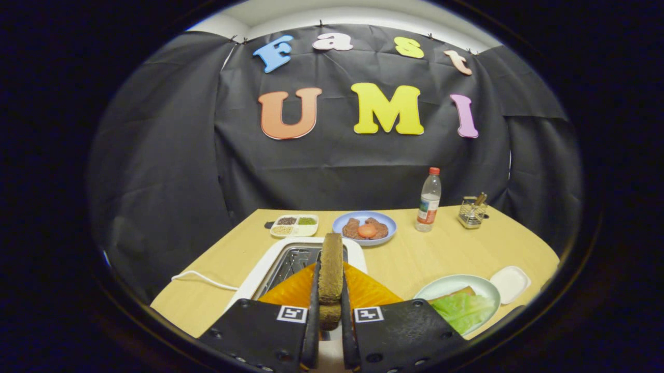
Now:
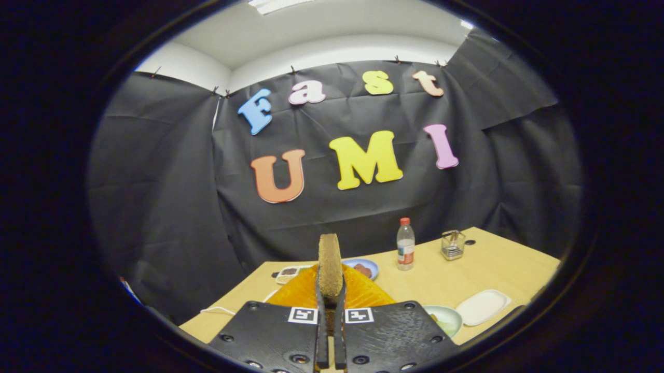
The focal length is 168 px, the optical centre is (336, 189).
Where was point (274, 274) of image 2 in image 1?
[267, 225]
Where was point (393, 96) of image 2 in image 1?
[423, 61]
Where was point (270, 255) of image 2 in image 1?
[264, 199]
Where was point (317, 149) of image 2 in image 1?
[336, 90]
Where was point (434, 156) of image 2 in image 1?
[457, 122]
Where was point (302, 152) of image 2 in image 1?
[319, 91]
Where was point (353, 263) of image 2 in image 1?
[364, 216]
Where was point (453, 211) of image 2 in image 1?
[464, 182]
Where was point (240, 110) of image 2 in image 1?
[257, 52]
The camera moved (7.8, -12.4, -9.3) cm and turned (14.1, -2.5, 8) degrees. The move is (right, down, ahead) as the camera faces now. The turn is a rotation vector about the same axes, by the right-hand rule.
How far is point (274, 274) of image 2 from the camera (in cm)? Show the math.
In image 1: (267, 225)
Lens distortion: too large to triangulate
Estimated depth ≈ 61.4 cm
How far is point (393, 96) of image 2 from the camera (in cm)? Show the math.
In image 1: (423, 61)
Lens distortion: too large to triangulate
Estimated depth ≈ 86.1 cm
